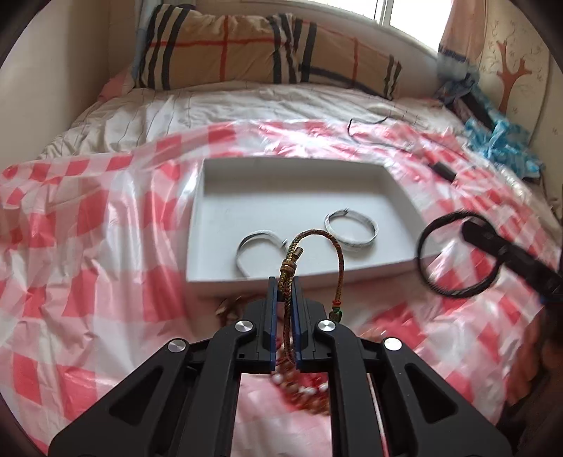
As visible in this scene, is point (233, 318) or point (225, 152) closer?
point (233, 318)

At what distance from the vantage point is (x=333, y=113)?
0.592 m

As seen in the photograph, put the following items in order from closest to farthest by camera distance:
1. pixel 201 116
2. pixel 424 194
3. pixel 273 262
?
pixel 273 262, pixel 424 194, pixel 201 116

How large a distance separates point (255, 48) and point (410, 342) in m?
0.915

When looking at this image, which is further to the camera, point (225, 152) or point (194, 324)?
point (225, 152)

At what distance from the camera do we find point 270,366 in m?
0.066

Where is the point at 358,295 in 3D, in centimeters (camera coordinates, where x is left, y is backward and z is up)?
(-8.0, -20.6, -6.8)

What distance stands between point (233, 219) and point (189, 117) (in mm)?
404

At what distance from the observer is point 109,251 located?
0.179 metres

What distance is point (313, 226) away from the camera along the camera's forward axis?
263 millimetres

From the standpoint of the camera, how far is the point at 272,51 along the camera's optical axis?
616 mm

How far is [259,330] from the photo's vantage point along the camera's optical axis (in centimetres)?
8.0

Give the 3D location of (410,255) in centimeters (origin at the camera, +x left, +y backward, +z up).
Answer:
(-17.5, -25.3, -3.5)

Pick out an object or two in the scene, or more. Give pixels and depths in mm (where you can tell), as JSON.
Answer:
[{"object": "braided gold-and-green cord bracelet", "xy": [312, 246]}, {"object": "shallow white cardboard tray", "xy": [210, 210], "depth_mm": 259}]

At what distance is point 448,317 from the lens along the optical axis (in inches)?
7.37

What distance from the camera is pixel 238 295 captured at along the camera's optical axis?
0.612 ft

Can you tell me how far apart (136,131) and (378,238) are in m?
0.576

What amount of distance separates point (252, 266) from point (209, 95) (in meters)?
0.649
